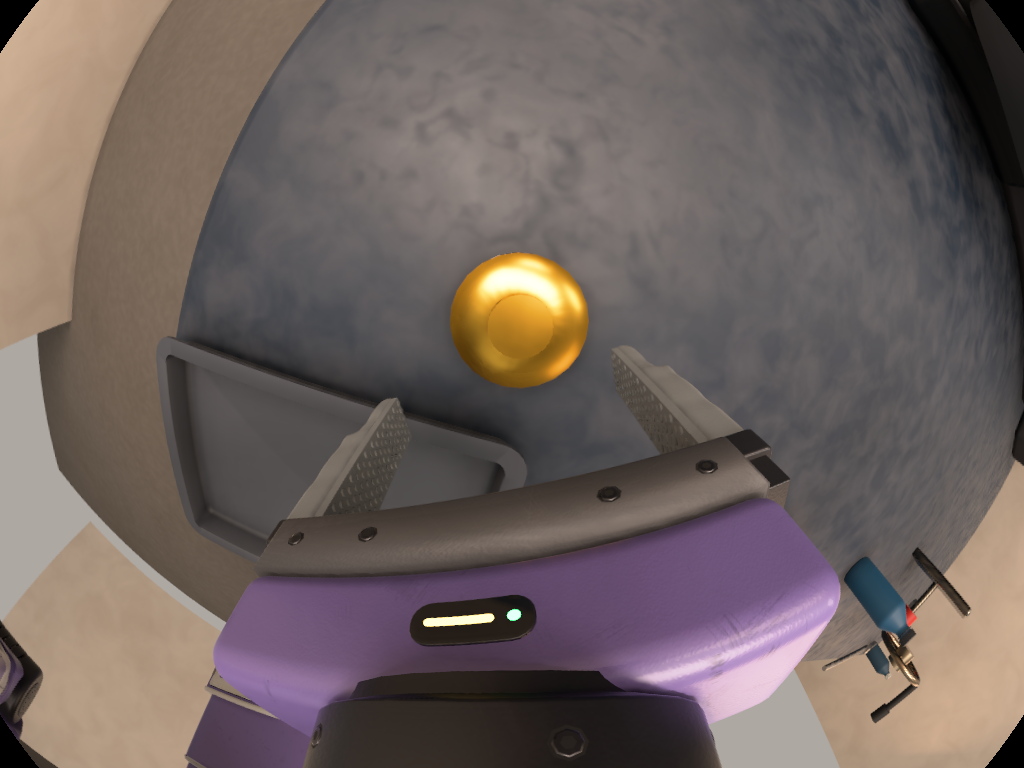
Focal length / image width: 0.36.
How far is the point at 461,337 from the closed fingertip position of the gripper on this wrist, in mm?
65

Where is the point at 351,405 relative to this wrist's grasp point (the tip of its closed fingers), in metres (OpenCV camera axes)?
(-0.108, 0.009, 0.051)

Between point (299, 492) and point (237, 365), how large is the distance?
143 millimetres

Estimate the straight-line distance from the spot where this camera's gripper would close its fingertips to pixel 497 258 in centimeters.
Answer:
8.9

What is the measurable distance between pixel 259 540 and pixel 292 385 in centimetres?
23.6

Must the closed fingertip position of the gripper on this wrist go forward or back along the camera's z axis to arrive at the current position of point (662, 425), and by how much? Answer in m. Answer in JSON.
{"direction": "back", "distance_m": 0.066}

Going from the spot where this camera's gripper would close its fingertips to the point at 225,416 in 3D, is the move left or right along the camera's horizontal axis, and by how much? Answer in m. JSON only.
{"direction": "left", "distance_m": 0.269}

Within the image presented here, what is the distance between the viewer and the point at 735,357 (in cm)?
26.4

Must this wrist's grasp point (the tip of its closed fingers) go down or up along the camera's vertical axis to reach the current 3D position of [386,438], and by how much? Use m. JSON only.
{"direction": "down", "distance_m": 0.020}

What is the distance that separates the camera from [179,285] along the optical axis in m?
1.019

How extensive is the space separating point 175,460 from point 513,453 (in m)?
0.346

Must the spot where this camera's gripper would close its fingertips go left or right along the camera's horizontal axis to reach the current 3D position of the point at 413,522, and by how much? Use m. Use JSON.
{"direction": "left", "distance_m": 0.018}

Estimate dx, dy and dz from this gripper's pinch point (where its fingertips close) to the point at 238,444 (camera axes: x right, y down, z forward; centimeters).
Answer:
(-26.3, 5.3, 9.9)

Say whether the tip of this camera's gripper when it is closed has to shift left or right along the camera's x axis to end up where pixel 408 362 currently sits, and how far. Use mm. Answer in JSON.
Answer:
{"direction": "left", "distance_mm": 73}

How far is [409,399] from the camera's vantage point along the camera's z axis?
0.273 m

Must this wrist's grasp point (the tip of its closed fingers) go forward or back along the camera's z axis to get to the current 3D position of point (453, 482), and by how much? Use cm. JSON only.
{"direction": "forward", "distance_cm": 11.1}

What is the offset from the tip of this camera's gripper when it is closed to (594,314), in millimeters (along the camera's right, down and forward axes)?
(61, -54, 66)

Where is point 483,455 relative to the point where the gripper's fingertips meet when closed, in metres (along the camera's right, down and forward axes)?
(-0.017, 0.044, 0.065)

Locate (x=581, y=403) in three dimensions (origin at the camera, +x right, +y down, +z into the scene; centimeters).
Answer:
(5.3, 1.5, 27.6)

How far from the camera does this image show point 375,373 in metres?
0.265
